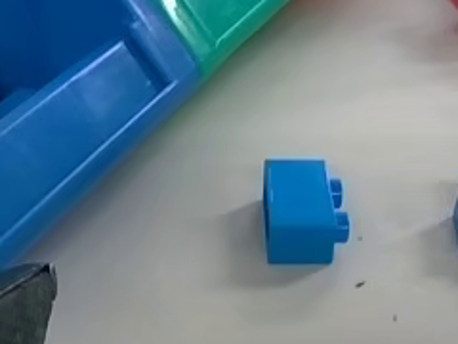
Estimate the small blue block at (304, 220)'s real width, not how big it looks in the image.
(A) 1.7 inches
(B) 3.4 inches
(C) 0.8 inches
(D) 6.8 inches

(C)

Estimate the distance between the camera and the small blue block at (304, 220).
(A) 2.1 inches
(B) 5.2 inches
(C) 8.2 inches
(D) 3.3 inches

(C)

